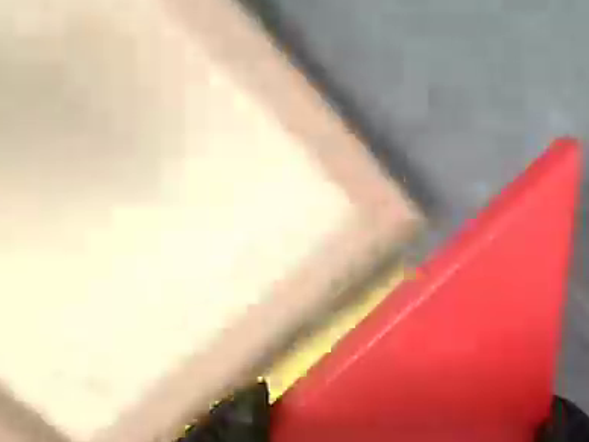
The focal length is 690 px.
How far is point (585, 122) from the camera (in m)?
0.159
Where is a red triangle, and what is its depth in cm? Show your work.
Position in the image: (415, 421)
Endpoints: (334, 350), (553, 378)
Size in pixels = sqrt((553 - 334)**2 + (378 - 350)**2) = 221 px
Real size ~ 3.9 cm
Depth = focal length * real size / size in pixels = 690 * 3.9 / 221 = 12.2 cm
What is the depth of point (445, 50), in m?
0.152
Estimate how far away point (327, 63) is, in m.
0.152
